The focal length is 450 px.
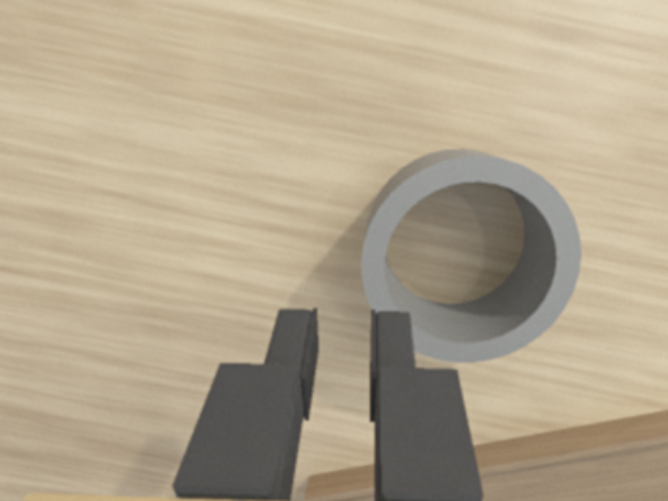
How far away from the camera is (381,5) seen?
216 millimetres

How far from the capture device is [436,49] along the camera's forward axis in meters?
0.22

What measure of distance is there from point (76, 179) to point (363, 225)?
15.9cm

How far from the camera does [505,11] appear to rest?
0.21m

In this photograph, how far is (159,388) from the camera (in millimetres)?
290

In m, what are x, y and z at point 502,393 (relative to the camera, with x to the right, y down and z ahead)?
(0.103, 0.088, 0.267)

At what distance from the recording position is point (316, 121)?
0.23m

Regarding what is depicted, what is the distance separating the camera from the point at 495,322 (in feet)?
0.72

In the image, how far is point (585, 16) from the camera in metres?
0.21

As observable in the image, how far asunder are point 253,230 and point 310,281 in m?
0.04

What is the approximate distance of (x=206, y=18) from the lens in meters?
0.23

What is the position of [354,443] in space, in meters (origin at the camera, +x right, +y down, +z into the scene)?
(0.013, 0.126, 0.287)

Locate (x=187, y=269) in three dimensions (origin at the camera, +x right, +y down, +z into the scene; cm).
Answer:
(-8.4, 1.1, 26.5)

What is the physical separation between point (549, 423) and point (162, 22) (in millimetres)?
311

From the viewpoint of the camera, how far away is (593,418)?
0.27 m

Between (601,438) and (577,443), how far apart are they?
1.4cm

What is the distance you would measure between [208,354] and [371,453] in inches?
4.84
